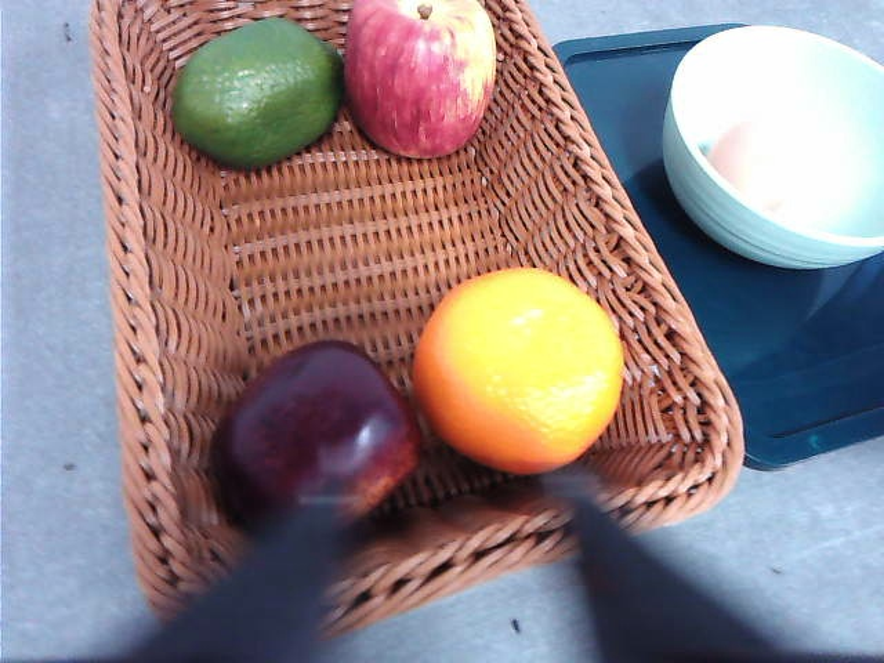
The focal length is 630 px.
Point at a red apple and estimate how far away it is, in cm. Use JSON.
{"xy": [421, 55], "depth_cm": 26.5}
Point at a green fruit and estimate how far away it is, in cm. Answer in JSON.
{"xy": [258, 93], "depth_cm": 26.8}
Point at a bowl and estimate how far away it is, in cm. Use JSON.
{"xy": [756, 72], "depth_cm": 34.2}
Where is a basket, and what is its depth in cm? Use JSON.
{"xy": [341, 241], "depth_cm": 29.7}
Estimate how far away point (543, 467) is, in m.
0.21
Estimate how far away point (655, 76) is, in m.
0.39
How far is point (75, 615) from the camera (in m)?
0.22
